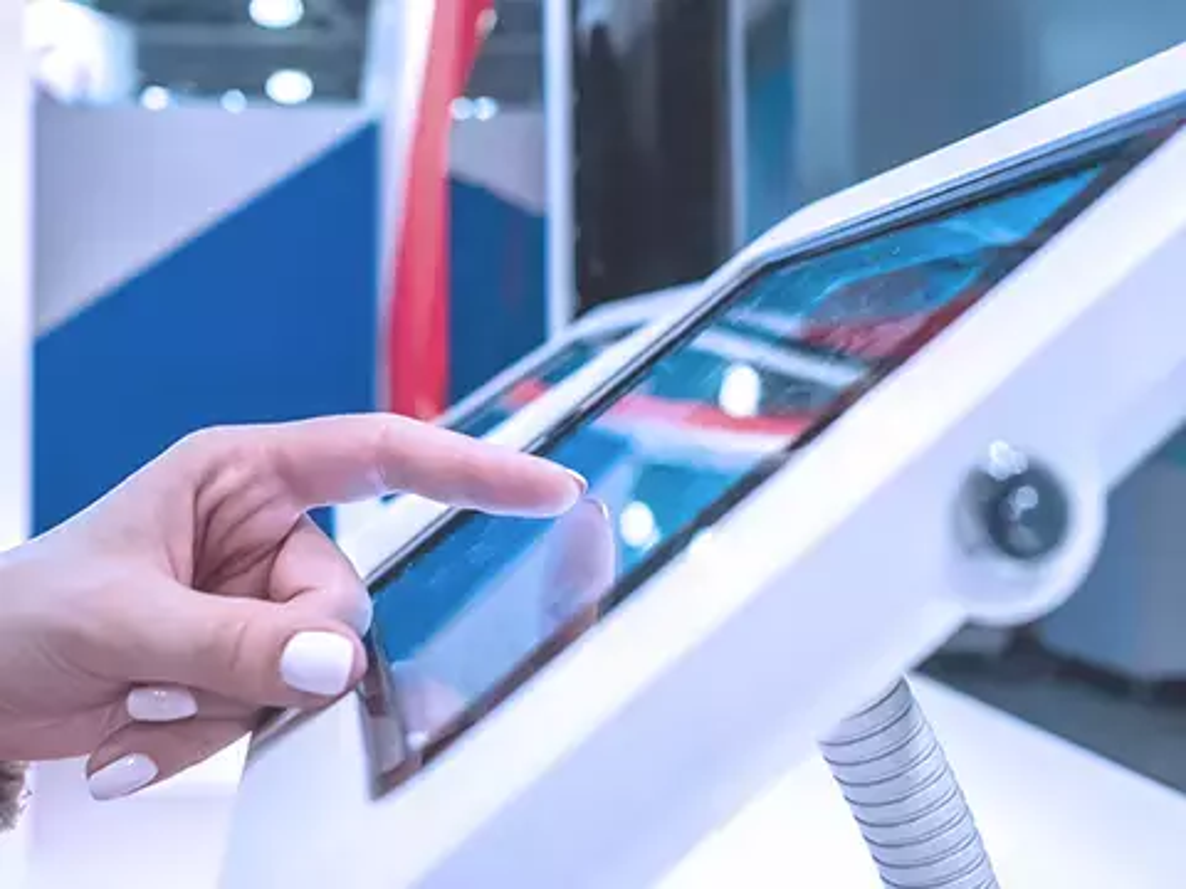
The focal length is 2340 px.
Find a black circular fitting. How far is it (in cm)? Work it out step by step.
Location: (1019, 507)
Opposite edges: (989, 450), (1046, 554)
Apparent span = sqrt((1046 - 989)^2 + (554 - 450)^2) = 119 px
Real span: about 2.7 cm
Distance = focal length * real span / apparent span = 2340 * 2.7 / 119 = 53.1 cm
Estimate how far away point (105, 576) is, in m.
0.631
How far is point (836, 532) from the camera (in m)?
0.530
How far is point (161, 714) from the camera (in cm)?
64.0
